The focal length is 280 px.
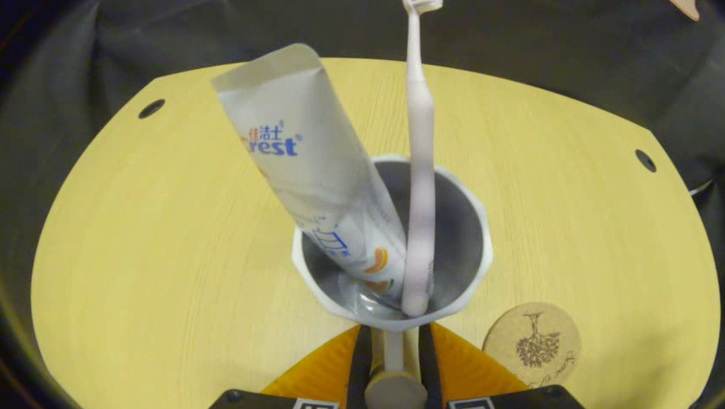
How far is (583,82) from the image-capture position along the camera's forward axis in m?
0.328

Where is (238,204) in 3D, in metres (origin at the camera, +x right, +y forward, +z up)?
(-0.120, 0.248, 0.001)

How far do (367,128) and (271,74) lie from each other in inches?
10.13

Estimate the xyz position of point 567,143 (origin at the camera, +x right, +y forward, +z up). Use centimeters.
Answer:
(28.5, 30.0, 10.2)

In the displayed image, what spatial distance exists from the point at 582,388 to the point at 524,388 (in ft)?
0.645

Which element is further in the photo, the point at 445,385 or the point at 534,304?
the point at 534,304

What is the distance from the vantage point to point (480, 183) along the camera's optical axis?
261mm

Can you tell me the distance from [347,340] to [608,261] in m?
0.287

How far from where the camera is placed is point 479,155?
0.282 m

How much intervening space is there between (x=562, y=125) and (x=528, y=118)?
6.4 cm

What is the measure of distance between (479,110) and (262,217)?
30.5 cm

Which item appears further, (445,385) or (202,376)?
(202,376)

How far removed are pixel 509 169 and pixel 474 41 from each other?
259mm

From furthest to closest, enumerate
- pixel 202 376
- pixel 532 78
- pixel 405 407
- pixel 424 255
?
pixel 532 78
pixel 202 376
pixel 424 255
pixel 405 407

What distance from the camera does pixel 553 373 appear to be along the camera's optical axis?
15.0cm

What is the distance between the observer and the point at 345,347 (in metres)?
0.115

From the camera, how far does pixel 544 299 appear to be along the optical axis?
7.62 inches

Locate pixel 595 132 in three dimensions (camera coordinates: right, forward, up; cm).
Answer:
(38.1, 31.9, 14.4)

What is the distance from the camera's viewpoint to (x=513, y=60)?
346 mm

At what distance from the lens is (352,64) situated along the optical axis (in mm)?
386

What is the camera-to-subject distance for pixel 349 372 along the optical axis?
0.297ft

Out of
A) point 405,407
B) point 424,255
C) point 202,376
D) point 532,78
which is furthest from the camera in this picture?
point 532,78

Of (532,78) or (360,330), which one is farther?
(532,78)
